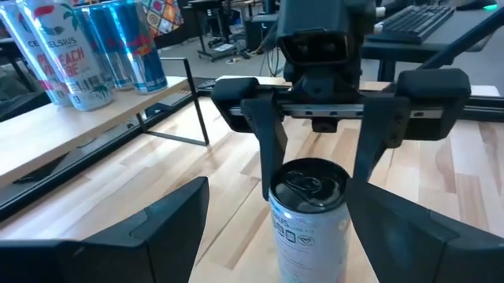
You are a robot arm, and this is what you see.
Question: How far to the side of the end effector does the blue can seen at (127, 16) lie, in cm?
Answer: 18.7 cm left, approximately.

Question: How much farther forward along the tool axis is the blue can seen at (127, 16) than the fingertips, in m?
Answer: 0.291 m from the fingertips.

